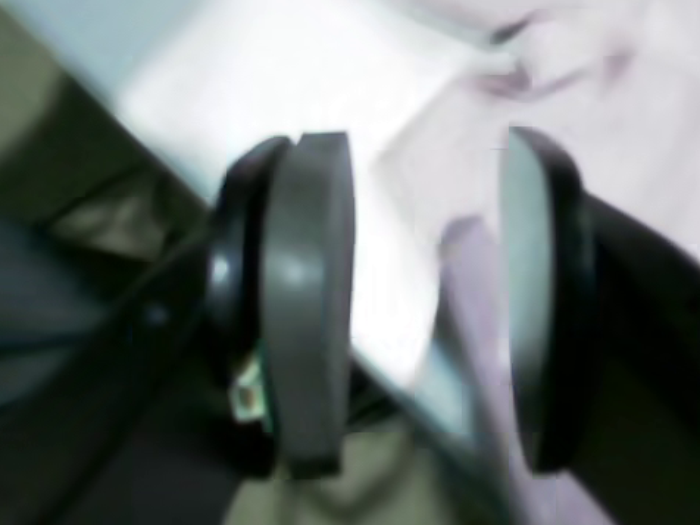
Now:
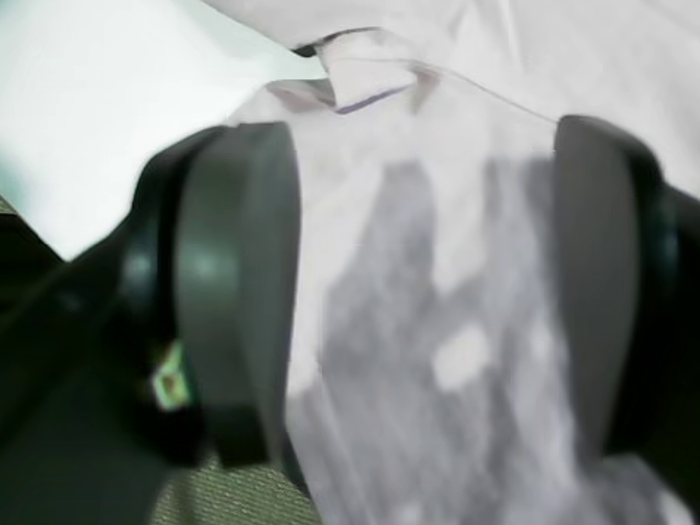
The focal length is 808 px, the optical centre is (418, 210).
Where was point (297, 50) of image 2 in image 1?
[491, 40]
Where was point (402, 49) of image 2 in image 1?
[588, 35]
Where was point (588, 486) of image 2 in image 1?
out of view
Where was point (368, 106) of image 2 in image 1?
[555, 92]
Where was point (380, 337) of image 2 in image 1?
hidden
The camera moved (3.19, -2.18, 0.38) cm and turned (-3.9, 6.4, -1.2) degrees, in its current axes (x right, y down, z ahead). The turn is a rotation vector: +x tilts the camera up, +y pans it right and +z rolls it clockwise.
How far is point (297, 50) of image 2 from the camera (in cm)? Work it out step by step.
Same point in image 1: (491, 40)
Lens distortion: small
With the camera's turn undone = (491, 40) rotated by (3.9, -6.4, 1.2) degrees = (405, -17)
Disparity in x = 405 − 297 = 108 px
Pixels from centre = 405 − 418 = -13 px
Depth = (focal length × move right − pixels from centre × move ahead) ÷ disparity = (808 × 3.19 − (-13) × 0.38) ÷ 108 = (2577.52 − (-4.94)) ÷ 108 = 2582.46 ÷ 108 = 23.9 cm
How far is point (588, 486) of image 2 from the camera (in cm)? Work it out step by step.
Same point in image 1: out of view, so can't triangulate
Depth by eye ≈ 22.9 cm
